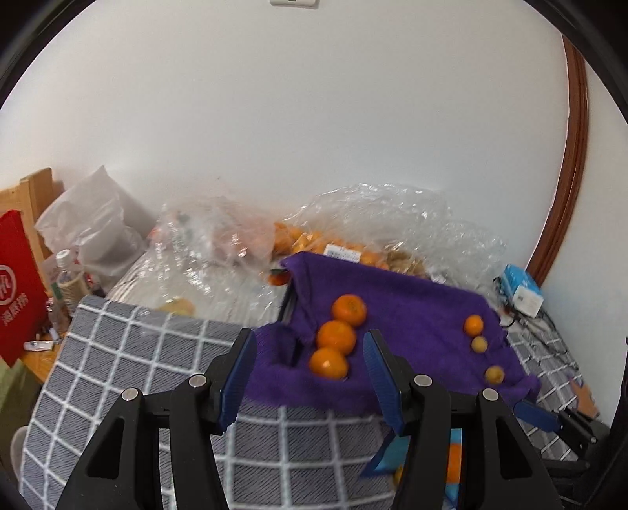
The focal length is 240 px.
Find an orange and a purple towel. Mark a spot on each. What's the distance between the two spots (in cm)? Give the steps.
Orange: at (347, 308), depth ≈ 26.6 cm
Purple towel: at (419, 316), depth ≈ 31.8 cm
Gap in the image plane ≈ 11.7 cm
Depth gap = 31.8 - 26.6 = 5.2 cm
Total distance = √(gap in the image plane² + depth gap²) = √(11.7² + 5.2²) = 12.8 cm
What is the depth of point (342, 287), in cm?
34.0
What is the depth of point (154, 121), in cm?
33.7
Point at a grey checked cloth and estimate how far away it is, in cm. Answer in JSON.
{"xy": [280, 457], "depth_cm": 14.5}
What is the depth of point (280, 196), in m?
0.43
